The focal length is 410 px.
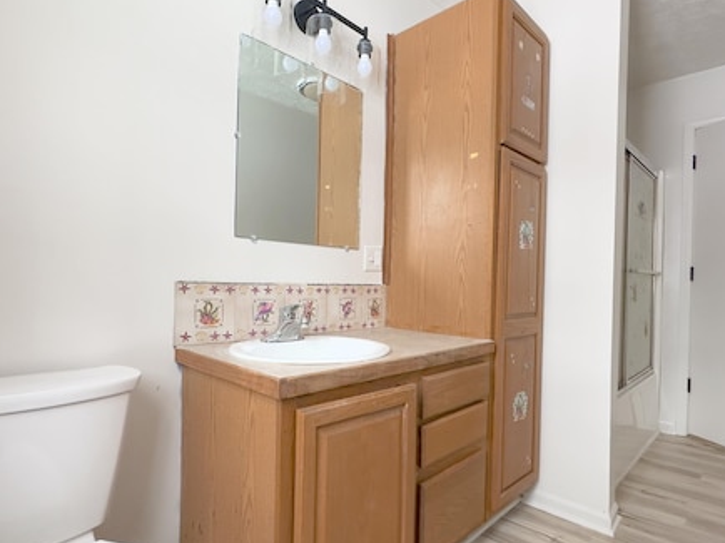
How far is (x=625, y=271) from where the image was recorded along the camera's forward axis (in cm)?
214

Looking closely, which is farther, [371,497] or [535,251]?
[535,251]

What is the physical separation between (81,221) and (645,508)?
2.35m

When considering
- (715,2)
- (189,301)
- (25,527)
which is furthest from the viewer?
(715,2)

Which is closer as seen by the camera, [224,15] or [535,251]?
[224,15]

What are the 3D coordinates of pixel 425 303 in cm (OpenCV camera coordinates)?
(26, 13, 166)

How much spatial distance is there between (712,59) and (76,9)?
3.34m

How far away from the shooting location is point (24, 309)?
964 mm

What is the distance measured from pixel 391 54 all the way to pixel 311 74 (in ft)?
1.58

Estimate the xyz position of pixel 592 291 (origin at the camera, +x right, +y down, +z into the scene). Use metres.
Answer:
(0.93, 0.08, 1.63)

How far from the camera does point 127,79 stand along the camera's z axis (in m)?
1.13

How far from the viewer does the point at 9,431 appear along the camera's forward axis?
2.50 ft

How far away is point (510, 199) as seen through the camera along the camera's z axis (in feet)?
5.06

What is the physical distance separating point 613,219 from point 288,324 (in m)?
1.29

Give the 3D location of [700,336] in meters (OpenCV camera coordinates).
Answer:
(2.18, 0.42, 2.57)

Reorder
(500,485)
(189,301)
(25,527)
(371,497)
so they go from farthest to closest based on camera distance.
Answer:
(500,485)
(189,301)
(371,497)
(25,527)

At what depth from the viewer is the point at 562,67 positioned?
1.76 metres

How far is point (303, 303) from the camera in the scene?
1.50m

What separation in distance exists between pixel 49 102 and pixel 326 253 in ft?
2.94

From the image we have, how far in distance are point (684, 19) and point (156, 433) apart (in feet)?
10.0

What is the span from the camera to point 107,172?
1.09 m

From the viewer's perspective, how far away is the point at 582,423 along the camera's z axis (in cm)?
163

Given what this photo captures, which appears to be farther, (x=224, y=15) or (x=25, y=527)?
(x=224, y=15)
